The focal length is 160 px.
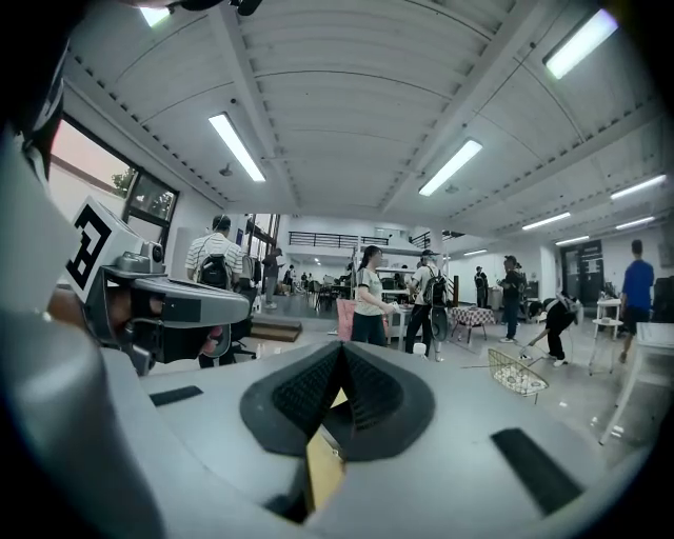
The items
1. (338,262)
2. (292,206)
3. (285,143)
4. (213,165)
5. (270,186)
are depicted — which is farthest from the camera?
(338,262)

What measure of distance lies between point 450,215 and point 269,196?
4489 mm

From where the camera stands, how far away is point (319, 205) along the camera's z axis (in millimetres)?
3663

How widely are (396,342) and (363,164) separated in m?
3.193

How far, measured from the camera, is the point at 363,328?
1.573 metres

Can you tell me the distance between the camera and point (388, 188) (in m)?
2.843

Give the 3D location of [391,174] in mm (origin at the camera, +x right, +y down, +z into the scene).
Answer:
(860, -1543, 2391)

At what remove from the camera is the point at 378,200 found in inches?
131.37

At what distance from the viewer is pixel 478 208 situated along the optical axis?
266.5 cm

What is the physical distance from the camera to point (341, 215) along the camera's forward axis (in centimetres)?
369.2

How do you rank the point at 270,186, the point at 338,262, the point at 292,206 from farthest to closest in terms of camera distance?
1. the point at 338,262
2. the point at 292,206
3. the point at 270,186

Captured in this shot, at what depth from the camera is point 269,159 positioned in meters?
1.896

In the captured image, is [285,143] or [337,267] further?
[337,267]

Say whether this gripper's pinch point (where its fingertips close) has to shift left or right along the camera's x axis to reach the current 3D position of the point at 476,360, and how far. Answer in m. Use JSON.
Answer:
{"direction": "right", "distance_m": 2.107}

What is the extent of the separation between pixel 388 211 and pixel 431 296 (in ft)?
8.287

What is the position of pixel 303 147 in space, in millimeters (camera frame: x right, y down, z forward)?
(-511, -1670, 1918)

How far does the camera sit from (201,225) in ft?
9.459

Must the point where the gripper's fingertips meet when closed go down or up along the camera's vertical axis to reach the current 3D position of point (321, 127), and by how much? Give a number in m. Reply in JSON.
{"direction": "up", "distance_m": 1.734}

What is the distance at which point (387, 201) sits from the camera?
10.247 ft

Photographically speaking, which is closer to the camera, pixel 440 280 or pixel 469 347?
pixel 440 280

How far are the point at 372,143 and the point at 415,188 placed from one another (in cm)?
136.1

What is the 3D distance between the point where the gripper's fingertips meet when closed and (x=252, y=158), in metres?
2.375

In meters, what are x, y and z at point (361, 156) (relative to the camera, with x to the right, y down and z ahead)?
(0.316, -1.600, 2.041)

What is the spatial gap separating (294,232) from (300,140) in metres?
3.647

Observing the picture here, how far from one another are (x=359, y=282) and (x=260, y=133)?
2.040 m

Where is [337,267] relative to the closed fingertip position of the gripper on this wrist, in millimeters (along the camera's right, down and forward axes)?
(-79, 15, 5403)

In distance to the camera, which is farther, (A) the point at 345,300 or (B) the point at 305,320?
(B) the point at 305,320
